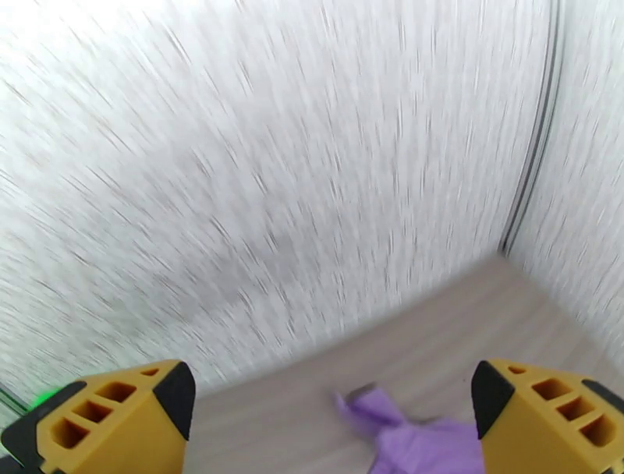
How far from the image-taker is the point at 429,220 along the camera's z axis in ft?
1.787

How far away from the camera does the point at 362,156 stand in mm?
402

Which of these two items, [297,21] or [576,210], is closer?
[297,21]

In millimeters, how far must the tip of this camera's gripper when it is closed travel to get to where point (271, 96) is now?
286

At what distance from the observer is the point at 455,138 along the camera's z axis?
0.464 metres

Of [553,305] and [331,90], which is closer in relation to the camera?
[331,90]

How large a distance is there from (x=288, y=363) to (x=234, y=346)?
112 mm

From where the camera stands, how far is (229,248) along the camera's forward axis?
1.262 ft

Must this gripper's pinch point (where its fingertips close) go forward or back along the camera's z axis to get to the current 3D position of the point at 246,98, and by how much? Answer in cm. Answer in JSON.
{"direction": "forward", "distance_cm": 20.4}

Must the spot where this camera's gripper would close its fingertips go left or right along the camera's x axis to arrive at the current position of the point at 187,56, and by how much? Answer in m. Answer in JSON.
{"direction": "left", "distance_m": 0.123}

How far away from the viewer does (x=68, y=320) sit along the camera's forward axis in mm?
313

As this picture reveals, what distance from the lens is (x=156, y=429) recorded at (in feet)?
0.217

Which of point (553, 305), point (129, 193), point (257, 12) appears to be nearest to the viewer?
point (257, 12)

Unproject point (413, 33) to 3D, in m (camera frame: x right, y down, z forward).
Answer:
(0.111, -0.238, 0.329)

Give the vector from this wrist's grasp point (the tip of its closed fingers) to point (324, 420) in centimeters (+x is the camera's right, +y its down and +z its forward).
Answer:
(0.1, 25.7, 37.0)

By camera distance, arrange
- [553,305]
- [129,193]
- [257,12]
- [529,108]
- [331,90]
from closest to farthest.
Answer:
[257,12] → [129,193] → [331,90] → [529,108] → [553,305]

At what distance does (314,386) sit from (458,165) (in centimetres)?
44.2

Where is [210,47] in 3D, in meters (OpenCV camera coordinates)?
(-0.101, -0.165, 0.249)

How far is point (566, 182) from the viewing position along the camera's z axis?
537mm

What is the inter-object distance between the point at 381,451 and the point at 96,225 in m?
0.497

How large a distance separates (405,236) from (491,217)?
0.274m

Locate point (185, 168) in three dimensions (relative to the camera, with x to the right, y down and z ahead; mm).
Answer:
(-137, -62, 304)

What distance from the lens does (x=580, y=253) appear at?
0.543 m

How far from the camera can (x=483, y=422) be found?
0.262ft

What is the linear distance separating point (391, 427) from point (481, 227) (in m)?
0.454

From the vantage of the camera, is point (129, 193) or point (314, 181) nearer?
point (129, 193)

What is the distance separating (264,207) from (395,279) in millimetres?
319
